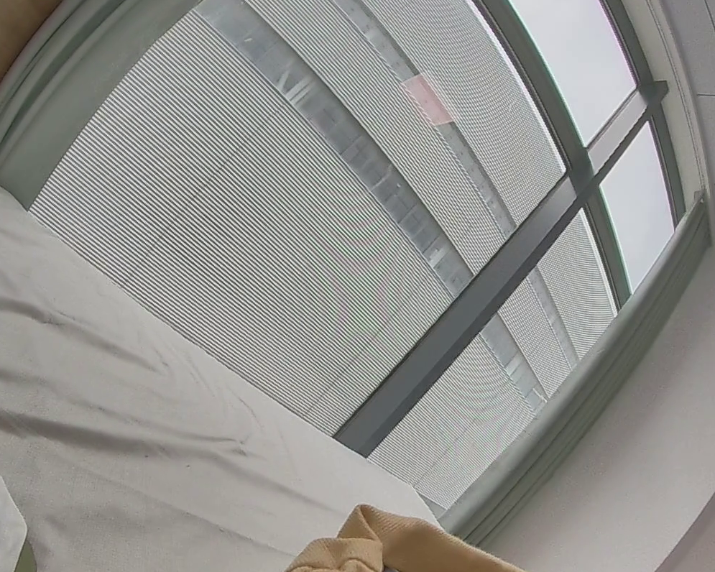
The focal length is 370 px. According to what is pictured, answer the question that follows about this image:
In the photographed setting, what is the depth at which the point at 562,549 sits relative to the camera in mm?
1428

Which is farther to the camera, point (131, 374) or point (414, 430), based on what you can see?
point (414, 430)

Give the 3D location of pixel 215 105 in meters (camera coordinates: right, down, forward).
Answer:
(-0.396, -0.533, 1.013)

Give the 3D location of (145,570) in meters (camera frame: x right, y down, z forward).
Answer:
(-0.195, 0.247, 0.240)

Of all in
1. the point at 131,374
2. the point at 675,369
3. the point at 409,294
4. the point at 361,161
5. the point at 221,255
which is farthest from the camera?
the point at 675,369

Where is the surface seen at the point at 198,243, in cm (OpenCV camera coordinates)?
(-46.2, -13.6, 105.8)

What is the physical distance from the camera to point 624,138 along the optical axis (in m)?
1.624

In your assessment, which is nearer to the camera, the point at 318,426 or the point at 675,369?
the point at 318,426

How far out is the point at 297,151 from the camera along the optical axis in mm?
1144

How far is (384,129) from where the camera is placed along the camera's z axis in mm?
1254

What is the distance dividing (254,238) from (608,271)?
180.9cm

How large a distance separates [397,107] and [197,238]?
784 mm

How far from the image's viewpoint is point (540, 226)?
1.539 m

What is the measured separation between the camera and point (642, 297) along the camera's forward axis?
5.948ft

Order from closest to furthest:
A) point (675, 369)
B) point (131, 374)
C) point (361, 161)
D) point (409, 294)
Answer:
point (131, 374), point (361, 161), point (409, 294), point (675, 369)

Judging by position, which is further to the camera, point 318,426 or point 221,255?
point 318,426

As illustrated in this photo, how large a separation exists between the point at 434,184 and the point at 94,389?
125.5 centimetres

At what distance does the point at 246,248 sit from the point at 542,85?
4.615 ft

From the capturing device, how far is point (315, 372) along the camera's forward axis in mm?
1296

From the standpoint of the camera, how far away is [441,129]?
1.348m

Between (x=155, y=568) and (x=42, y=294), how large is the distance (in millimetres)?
494

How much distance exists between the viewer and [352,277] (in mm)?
1300

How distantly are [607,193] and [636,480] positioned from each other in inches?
57.83
